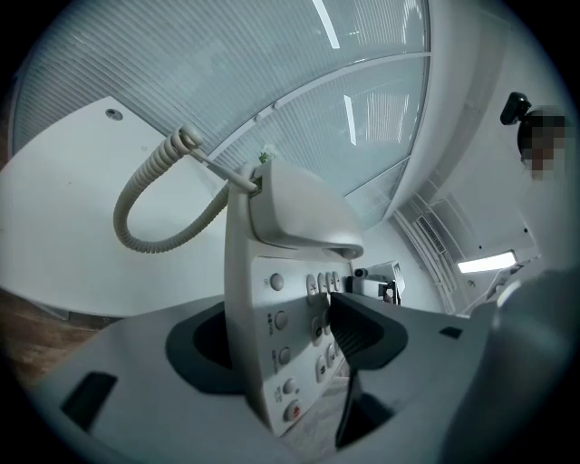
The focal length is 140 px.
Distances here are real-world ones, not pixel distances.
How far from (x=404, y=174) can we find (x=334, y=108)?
5.099 ft

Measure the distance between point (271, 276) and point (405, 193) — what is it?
3105mm

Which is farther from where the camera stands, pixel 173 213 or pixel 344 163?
pixel 344 163

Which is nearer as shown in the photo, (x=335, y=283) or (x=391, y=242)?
(x=335, y=283)

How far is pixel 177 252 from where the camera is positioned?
0.243 m

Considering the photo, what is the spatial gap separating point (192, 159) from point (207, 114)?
0.593 feet

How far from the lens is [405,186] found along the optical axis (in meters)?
1.796

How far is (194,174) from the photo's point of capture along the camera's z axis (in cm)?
40.7

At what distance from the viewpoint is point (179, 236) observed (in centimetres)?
9.0

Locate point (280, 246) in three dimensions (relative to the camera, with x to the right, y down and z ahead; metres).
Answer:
(-0.005, 0.008, 0.068)

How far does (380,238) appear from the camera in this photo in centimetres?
302.1

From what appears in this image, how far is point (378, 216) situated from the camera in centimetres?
252.9

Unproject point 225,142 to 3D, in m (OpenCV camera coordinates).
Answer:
(-0.276, -0.373, 0.488)

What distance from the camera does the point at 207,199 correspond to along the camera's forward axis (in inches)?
16.55

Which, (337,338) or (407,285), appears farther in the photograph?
(407,285)

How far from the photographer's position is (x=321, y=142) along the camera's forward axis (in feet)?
2.267

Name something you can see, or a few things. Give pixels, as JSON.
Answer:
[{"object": "handset", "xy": [304, 212]}, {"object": "coiled cord", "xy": [121, 217]}]

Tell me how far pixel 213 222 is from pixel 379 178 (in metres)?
1.572
